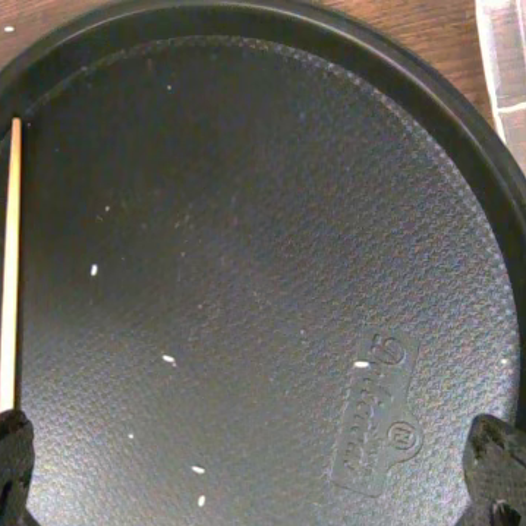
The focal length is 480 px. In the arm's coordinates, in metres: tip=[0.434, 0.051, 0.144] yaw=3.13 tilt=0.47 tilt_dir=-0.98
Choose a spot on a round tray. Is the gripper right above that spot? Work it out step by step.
Round tray: at (295, 302)
Where the gripper would land: (330, 320)
Gap right in the picture ≈ -0.017 m
Gap up in the picture ≈ 0.009 m
Picture right, in the arm's axes = (cos(yaw), sin(yaw)) = (cos(3.13), sin(3.13)) = (-1.000, 0.012)
Picture up, in the arm's axes = (-sin(yaw), cos(yaw)) = (-0.012, -1.000)
Move = gap right × picture right + gap up × picture up = -0.017 × (-1.000, 0.012) + 0.009 × (-0.012, -1.000) = (0.017, -0.009) m
Target = tip + move = (0.434, 0.051) + (0.017, -0.009) = (0.451, 0.042) m
Length of the move = √(0.017² + (-0.009)²) = 0.019 m
Lined up (within 0.02 m)? 0.019 < 0.02, so yes
